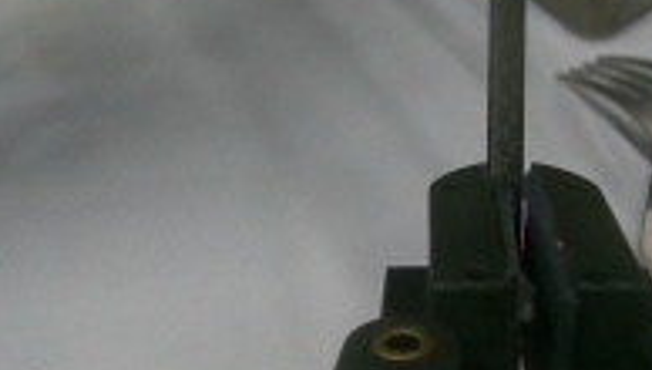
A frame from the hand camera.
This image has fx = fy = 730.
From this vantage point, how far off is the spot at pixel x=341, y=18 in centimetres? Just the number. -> 25.6
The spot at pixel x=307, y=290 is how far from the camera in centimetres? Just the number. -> 19.1
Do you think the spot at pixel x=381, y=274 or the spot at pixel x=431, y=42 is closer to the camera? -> spot at pixel x=381, y=274
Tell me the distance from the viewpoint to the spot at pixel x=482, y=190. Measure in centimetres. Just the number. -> 9.7
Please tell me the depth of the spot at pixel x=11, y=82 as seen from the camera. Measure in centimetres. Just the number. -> 26.5
